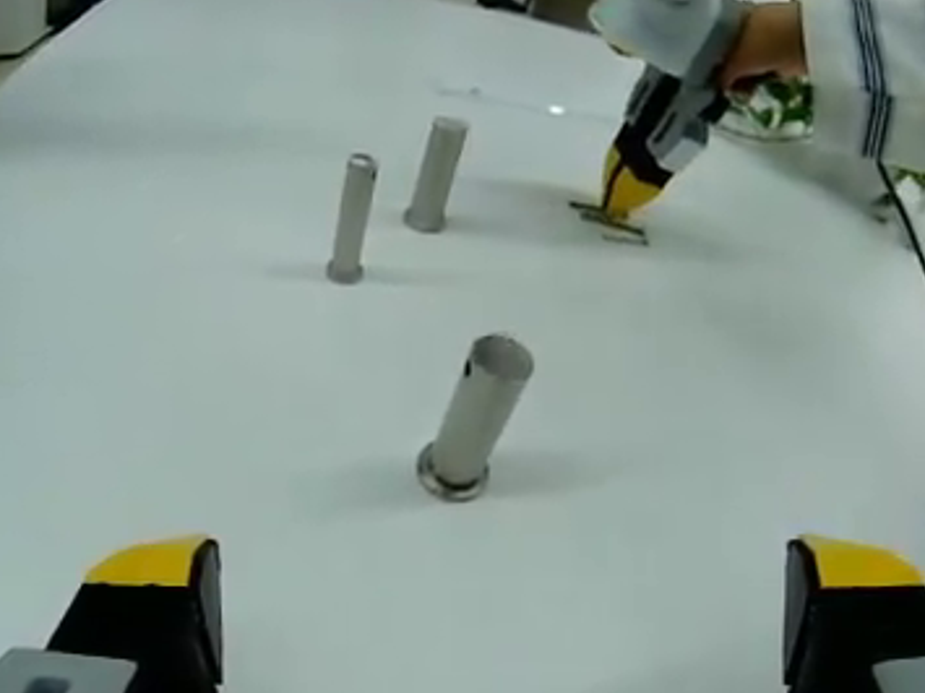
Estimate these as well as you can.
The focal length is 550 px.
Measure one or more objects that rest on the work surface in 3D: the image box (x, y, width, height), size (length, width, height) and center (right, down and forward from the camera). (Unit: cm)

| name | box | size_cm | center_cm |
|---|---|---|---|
| silver metal cylinder | [417, 333, 117, 167] | [2.1, 1.9, 6.5] | [0.3, 2.8, 18.2] |

